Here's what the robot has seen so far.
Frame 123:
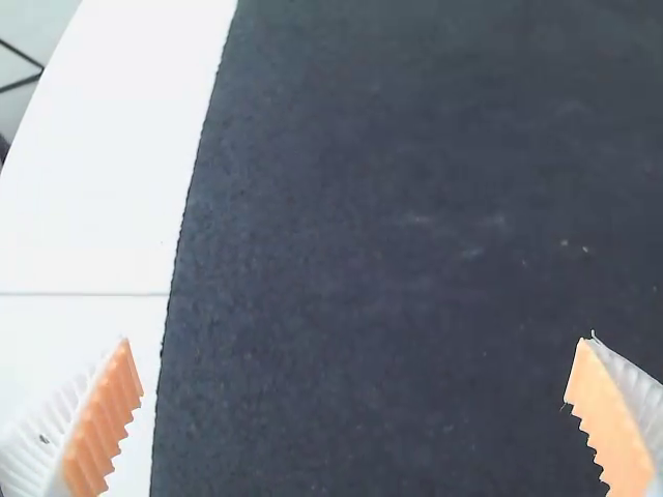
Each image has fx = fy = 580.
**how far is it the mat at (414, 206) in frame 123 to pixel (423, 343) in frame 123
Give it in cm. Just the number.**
10.5

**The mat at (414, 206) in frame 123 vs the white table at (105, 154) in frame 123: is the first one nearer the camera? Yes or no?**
Yes.

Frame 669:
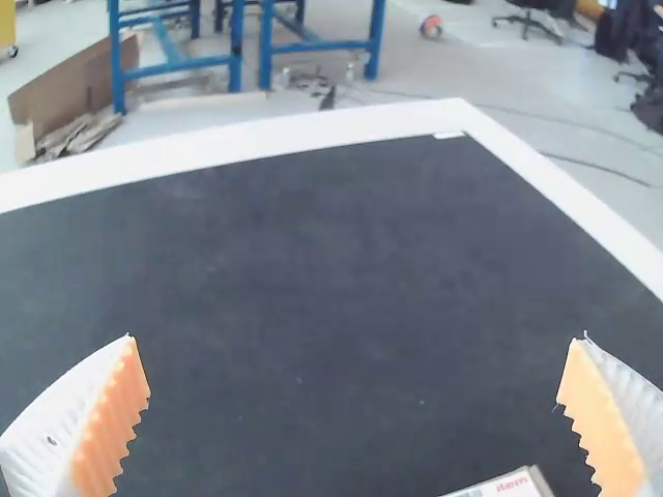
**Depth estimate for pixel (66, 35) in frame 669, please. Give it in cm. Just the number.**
424.3

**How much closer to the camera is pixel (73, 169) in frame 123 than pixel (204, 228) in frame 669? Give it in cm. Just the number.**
26.7

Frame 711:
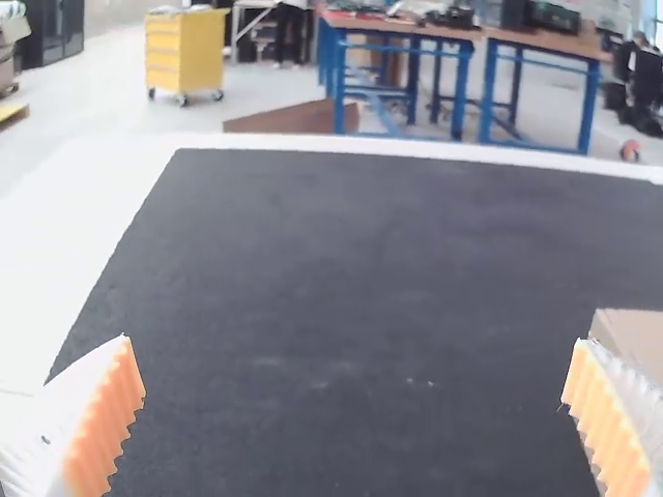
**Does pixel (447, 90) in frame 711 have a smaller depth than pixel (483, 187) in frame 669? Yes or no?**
No.

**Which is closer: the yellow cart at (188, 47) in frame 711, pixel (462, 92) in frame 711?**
pixel (462, 92) in frame 711

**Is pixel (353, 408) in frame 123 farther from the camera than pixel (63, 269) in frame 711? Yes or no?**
No.

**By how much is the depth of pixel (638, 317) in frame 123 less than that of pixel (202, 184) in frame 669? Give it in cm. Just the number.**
48.9

